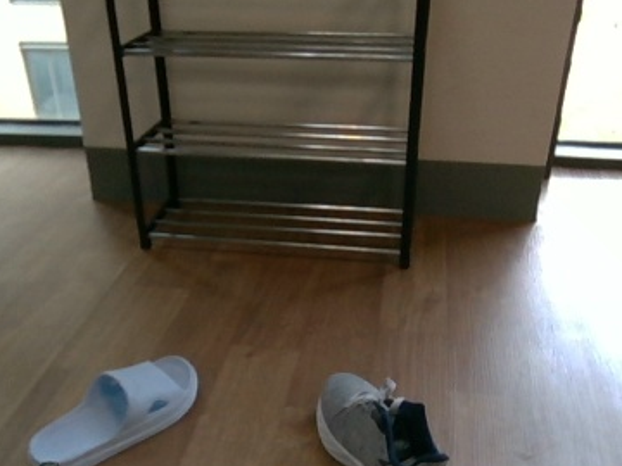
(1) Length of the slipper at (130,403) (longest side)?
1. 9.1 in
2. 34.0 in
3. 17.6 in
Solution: 1
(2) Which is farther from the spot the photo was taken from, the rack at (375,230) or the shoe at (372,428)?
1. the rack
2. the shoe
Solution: 1
